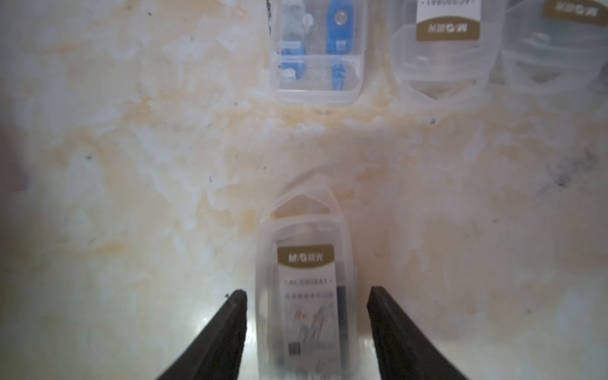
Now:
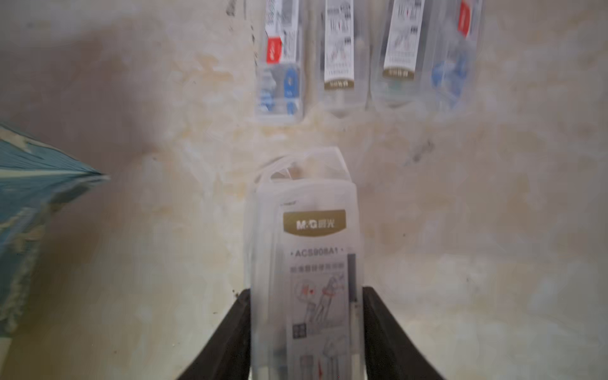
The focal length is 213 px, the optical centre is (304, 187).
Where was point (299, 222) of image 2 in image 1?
moved
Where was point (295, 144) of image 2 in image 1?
[342, 143]
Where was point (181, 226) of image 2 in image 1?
[146, 277]
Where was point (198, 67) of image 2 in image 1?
out of view
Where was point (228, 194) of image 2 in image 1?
[223, 228]
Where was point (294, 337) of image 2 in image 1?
moved
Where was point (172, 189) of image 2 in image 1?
[124, 213]
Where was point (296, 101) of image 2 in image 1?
[354, 61]
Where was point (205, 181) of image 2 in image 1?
[181, 203]
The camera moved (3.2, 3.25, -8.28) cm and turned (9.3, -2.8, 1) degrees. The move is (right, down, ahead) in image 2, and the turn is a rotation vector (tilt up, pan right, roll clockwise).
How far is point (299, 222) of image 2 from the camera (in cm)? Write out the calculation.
Same point in image 1: it moved, so can't triangulate
Depth by eye ≈ 8.4 cm
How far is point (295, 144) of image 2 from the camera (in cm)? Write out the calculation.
Same point in image 1: (342, 143)
Lens distortion: small
Without the rotation = (342, 143) rotated by (-9.3, 2.8, -1) degrees = (352, 177)
Shift in x = 352 − 295 = 57 px
Pixels from centre = 352 − 304 = 48 px
Depth = (focal length × move right − pixels from centre × move ahead) / shift = (213 × 3.2 − 48 × (-8.28)) / 57 = (681.6 − (-397.44)) / 57 = 1079.04 / 57 = 18.9 cm
